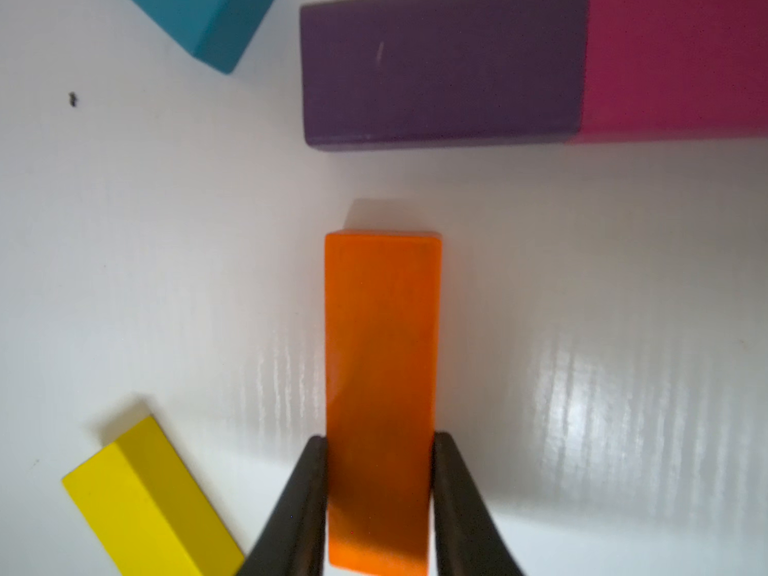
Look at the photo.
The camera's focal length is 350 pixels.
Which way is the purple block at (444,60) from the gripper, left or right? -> My answer: right.
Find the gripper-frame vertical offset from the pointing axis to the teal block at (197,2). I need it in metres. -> Go 0.104 metres up.
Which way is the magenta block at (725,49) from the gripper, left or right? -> My answer: right.
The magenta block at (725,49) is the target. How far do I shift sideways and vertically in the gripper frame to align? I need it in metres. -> Go 0.067 metres right and 0.093 metres up.
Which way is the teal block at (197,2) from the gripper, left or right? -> My answer: left.
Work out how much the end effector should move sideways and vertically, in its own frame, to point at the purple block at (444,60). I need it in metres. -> Shift 0.015 metres right and 0.091 metres up.
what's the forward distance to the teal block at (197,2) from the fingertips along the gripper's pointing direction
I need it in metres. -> Approx. 0.041 metres.
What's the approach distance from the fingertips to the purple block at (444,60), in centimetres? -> Looks like 2.4 centimetres.
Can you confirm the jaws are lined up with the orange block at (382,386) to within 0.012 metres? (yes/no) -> No.
